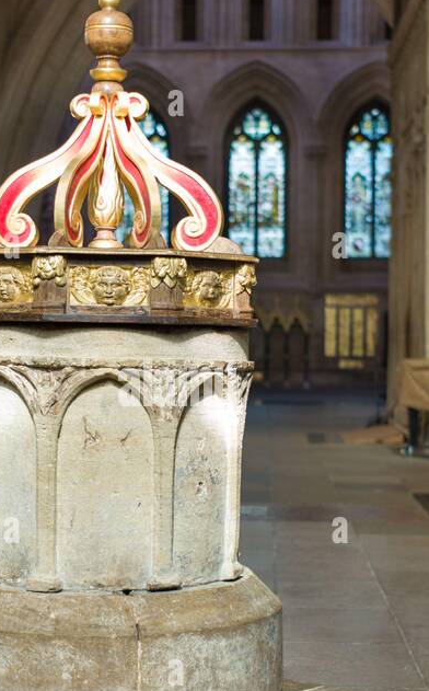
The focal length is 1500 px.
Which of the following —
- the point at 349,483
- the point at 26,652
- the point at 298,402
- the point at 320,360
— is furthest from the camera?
the point at 320,360

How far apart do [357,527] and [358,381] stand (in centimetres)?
2811

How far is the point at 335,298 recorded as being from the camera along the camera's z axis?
39.7 meters

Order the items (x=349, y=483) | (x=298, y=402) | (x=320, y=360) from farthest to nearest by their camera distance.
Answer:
(x=320, y=360) > (x=298, y=402) > (x=349, y=483)

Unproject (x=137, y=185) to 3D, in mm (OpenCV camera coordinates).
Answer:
(-237, -488, 4645)

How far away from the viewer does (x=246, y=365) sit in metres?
4.69

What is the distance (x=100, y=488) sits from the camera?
4.37m

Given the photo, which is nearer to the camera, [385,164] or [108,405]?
[108,405]

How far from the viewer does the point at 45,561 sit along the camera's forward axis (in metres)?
4.35

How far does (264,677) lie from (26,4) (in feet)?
83.6

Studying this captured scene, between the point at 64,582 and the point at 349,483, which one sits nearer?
the point at 64,582

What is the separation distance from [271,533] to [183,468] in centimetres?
606

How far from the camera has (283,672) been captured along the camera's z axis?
601 centimetres

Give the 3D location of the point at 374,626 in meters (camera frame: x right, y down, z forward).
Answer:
(0.76, 1.34, 7.11)

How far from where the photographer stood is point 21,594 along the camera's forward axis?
14.3 ft

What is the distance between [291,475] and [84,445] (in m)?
10.4

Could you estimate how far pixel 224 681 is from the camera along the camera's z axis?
14.1 ft

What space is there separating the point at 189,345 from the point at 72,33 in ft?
81.7

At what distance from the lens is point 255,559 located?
9.23 metres

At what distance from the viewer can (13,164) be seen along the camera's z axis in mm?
28169

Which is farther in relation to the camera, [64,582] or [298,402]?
[298,402]

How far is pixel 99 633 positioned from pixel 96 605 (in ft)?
0.40

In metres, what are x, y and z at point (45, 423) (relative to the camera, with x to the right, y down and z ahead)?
(-0.49, 0.23, 4.35)
